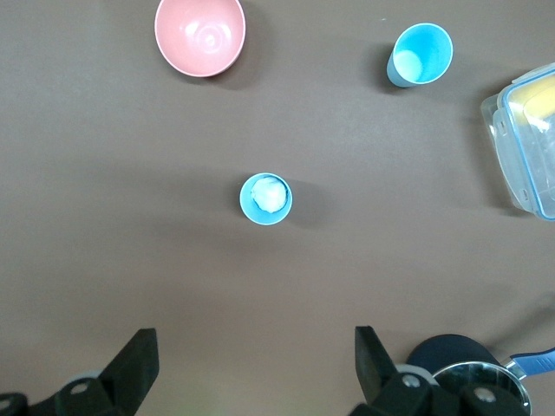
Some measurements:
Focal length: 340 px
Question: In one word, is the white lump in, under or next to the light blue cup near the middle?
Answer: In

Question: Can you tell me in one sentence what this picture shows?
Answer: A robot gripper is over a plain grey-brown surface holding a pink bowl, two light blue cups, a clear container and a piece of cookware with a blue handle.

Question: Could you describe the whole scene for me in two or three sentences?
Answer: Seen from above, a smooth grey-brown surface has a pink bowl at the upper left, a light blue cup at the upper right, and another light blue cup holding something white near the middle. A clear container with a blue rim and something yellow inside sits at the right edge. Black gripper fingers show along the bottom, with a round piece of cookware with a blue handle partly hidden at the lower right.

Question: I need to know which is nearer the camera, the spot at x=31, y=321 or the spot at x=334, y=133.
Answer: The spot at x=334, y=133

Question: How much more depth does the spot at x=341, y=367 have than the point at x=451, y=355? Round it.
Answer: 9 cm

